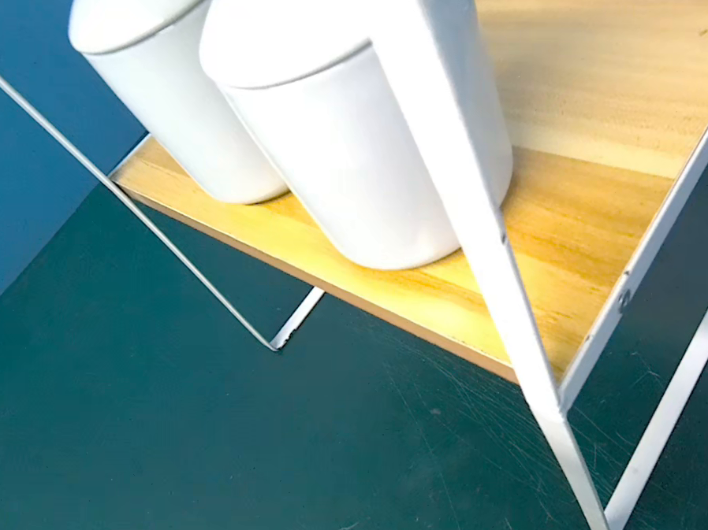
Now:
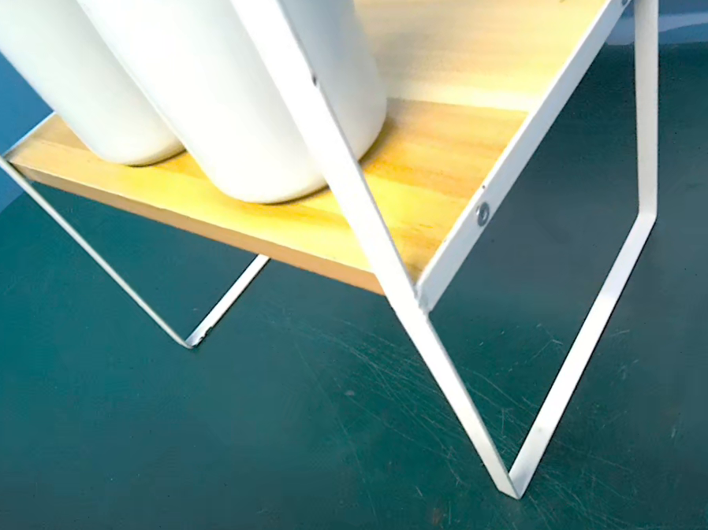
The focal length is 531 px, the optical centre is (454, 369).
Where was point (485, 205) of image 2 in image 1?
[627, 292]
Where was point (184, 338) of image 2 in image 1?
[269, 339]
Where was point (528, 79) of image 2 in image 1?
[671, 136]
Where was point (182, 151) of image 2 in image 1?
[290, 190]
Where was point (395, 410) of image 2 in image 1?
[482, 435]
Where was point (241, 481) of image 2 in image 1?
[329, 495]
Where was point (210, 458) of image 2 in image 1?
[298, 468]
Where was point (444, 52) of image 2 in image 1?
[570, 93]
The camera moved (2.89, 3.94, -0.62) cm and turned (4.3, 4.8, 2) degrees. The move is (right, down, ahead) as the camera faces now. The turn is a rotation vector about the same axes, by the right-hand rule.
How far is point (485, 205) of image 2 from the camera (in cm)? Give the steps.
Match in image 1: (627, 292)
Lens distortion: small, but non-square pixels can throw off triangulation
Estimated depth ≈ 17.8 cm
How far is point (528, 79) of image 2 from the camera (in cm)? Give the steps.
Match in image 1: (671, 136)
Lens distortion: small, but non-square pixels can throw off triangulation
Estimated depth ≈ 20.2 cm
